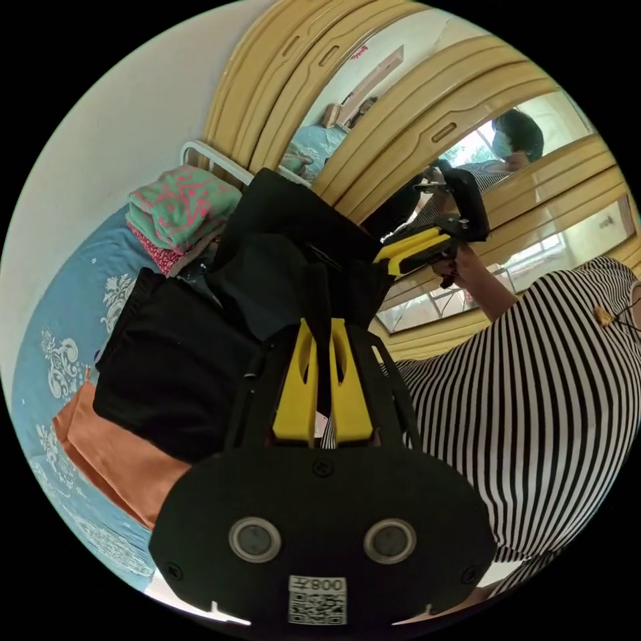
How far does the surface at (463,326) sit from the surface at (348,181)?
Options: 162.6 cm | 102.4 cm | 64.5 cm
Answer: 64.5 cm
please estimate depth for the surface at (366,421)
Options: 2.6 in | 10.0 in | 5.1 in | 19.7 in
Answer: 2.6 in
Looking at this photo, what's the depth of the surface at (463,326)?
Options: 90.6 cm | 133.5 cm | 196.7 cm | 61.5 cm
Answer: 61.5 cm
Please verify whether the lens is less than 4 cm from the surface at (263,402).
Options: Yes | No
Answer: No
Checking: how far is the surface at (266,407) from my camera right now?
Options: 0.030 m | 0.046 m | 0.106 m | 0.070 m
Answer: 0.070 m
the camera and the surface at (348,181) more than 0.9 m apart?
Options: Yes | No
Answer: No
